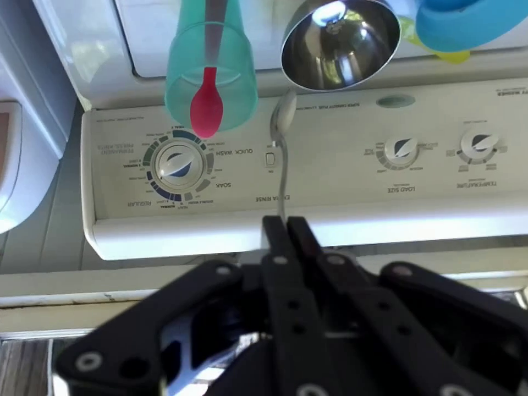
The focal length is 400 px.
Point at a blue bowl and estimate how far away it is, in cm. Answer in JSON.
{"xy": [459, 23], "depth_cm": 44.6}
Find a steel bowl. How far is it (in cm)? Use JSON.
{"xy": [344, 32], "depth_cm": 43.8}
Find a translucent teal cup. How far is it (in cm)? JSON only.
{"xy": [195, 55], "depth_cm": 35.7}
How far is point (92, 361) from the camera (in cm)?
8.4
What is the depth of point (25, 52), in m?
0.56
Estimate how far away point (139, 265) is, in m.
0.74
